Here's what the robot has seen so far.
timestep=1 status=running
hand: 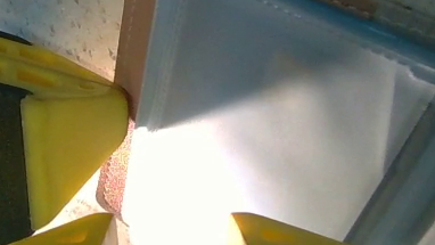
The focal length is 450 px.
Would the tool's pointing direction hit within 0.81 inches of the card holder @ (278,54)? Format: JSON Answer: {"estimate": false}
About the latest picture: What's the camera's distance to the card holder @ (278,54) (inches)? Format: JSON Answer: {"estimate_in": 3.4}
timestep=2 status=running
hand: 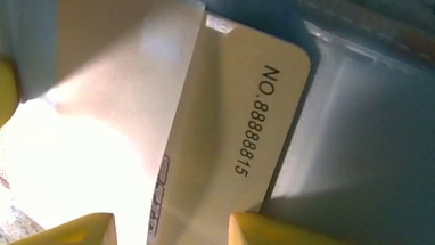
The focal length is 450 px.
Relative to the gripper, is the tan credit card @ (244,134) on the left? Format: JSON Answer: {"estimate": false}
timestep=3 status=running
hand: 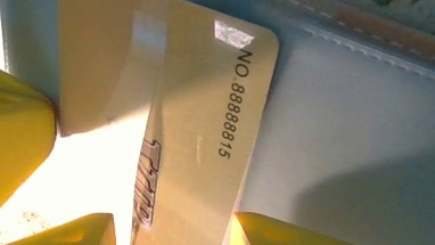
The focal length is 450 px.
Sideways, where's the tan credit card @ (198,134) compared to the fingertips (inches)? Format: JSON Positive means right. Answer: {"right_in": 0.2}
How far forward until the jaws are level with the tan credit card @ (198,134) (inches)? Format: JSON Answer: {"estimate_in": 0.5}
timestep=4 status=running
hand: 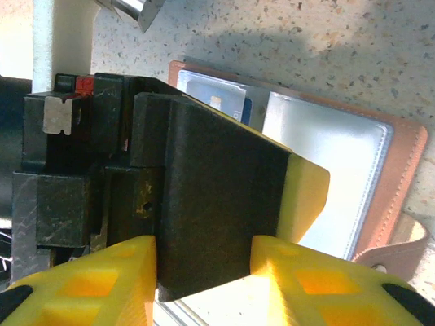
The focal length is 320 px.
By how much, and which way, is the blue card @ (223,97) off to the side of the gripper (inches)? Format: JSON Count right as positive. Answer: {"right_in": 0.5}
